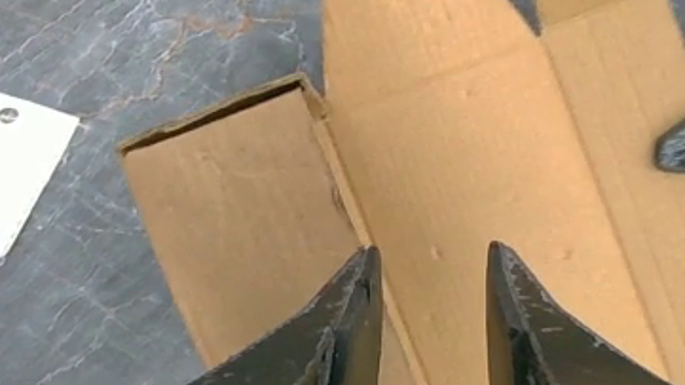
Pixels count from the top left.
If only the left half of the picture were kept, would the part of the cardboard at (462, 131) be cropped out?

Yes.

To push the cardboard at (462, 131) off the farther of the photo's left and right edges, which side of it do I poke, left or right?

Right.

